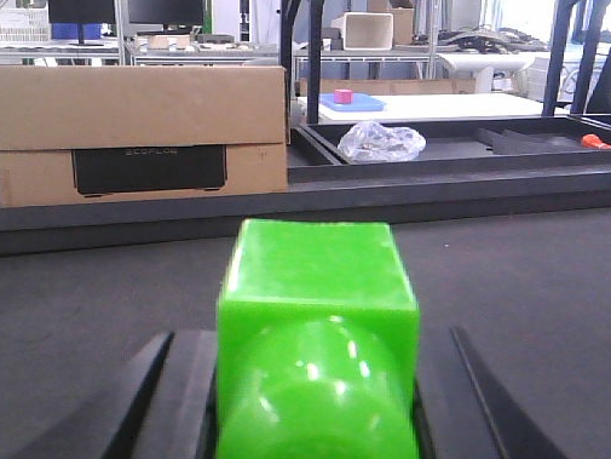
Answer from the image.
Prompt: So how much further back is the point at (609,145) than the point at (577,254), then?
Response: approximately 112.4 centimetres

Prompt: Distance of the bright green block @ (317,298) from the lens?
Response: approximately 9.3 centimetres

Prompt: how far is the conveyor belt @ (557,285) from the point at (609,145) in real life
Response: approximately 146.2 centimetres

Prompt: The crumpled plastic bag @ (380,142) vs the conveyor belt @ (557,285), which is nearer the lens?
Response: the conveyor belt

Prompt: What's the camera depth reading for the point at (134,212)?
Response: approximately 95.2 centimetres

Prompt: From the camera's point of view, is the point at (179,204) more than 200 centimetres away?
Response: no

